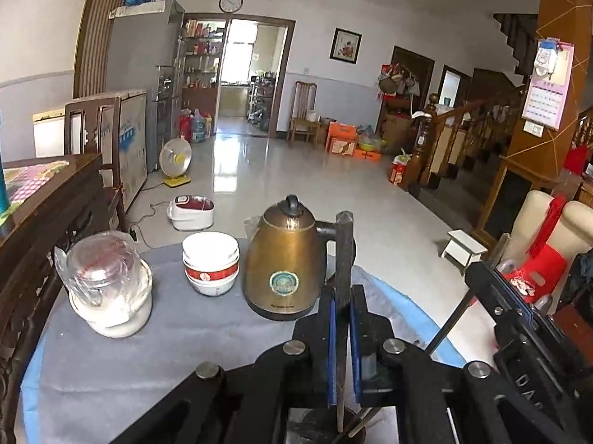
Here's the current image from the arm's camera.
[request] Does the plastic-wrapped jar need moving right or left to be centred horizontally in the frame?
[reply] right
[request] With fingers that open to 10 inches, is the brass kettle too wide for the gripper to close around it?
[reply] no
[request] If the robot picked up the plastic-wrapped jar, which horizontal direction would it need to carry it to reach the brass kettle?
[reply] right
